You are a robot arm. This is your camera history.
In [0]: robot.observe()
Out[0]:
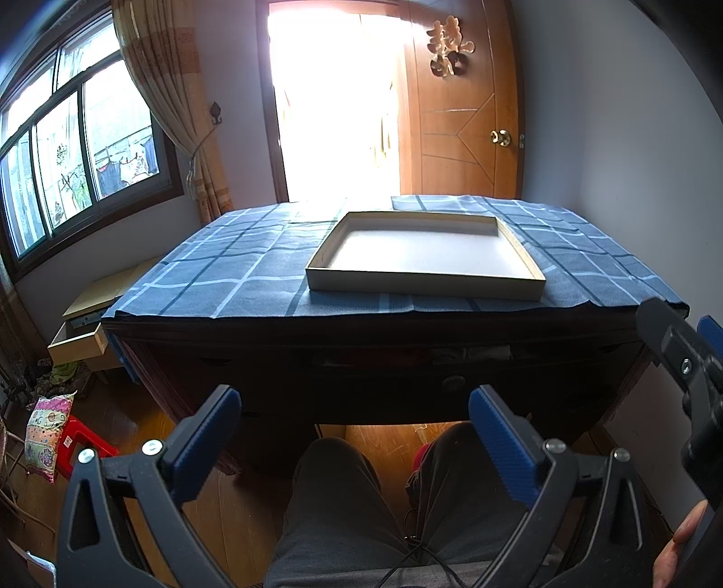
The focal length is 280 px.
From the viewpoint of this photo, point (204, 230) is 650 mm away.
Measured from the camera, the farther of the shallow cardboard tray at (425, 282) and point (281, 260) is point (281, 260).
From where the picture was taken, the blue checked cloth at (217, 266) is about 448 mm away.
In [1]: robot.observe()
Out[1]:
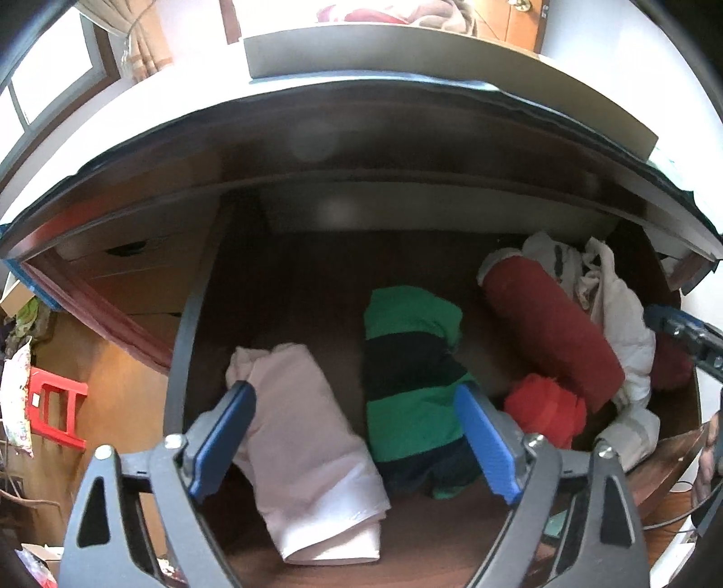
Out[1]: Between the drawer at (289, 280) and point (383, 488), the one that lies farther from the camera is the drawer at (289, 280).
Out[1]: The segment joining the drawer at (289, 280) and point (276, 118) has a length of 133 mm.
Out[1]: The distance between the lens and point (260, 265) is 208 mm.
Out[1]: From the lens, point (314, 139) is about 112 mm away.
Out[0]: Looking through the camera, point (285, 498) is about 750 mm away.
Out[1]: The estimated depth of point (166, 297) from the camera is 330 mm.
